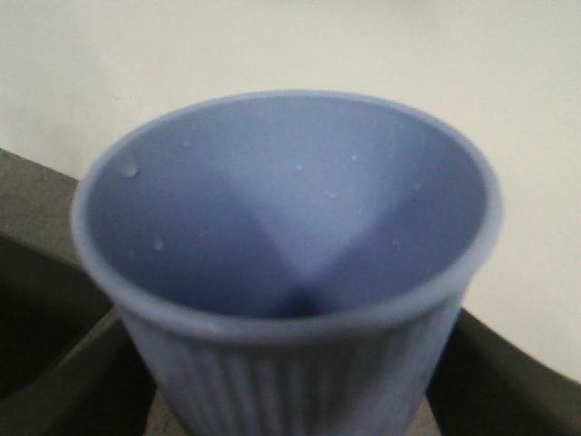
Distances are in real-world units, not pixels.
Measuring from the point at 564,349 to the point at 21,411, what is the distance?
17.18 inches

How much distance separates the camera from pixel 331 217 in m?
0.135

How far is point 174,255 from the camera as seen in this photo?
0.116 meters

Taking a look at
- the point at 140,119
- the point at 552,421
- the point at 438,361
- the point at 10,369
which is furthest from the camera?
the point at 140,119

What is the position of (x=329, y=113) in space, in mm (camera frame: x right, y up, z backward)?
(10, 26, -121)

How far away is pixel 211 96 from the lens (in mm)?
375

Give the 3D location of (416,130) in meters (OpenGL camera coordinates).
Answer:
(0.030, 0.019, -0.110)

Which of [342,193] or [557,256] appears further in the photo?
[557,256]

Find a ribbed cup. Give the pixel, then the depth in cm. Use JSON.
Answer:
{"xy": [290, 273], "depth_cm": 14.6}

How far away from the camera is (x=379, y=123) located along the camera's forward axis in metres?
0.116

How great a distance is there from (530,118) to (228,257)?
25.9 centimetres

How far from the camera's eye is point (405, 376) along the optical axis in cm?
7.6

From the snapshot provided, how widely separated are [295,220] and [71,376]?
7.5cm

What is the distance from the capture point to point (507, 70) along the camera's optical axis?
0.293m

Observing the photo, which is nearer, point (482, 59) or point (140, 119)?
point (482, 59)

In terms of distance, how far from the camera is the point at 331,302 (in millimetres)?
146

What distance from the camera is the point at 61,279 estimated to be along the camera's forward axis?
350mm
